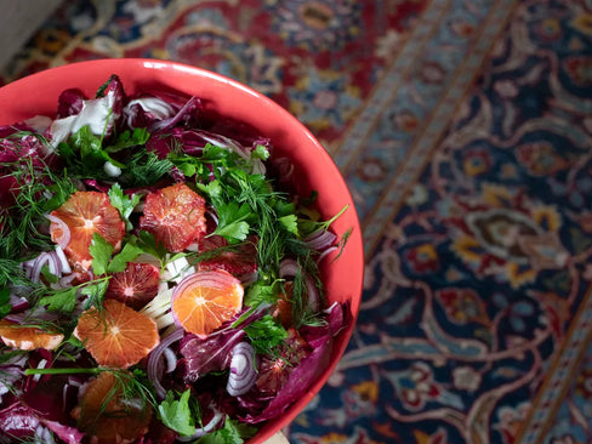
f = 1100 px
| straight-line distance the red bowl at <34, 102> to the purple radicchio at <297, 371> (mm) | 291 |
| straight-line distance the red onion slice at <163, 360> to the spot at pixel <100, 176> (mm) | 148 |
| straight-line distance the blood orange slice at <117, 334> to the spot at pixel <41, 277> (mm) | 79 |
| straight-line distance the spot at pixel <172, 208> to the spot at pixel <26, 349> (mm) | 143 |
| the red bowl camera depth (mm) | 843 |
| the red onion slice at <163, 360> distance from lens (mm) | 773 |
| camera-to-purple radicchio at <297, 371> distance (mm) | 741 |
